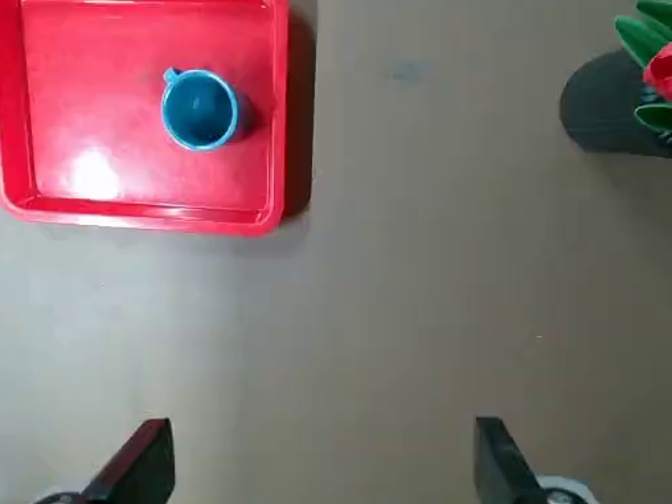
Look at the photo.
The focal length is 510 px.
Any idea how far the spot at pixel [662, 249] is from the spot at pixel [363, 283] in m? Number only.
0.322
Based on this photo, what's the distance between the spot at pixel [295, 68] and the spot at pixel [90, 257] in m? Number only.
0.330
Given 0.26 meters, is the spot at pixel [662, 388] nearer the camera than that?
no
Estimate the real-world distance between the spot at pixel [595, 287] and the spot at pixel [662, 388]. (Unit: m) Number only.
0.142
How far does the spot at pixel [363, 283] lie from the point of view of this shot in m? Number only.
0.581
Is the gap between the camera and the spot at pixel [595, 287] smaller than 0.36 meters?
no
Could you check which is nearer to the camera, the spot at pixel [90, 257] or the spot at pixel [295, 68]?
spot at pixel [295, 68]
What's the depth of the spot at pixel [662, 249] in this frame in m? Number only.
0.527
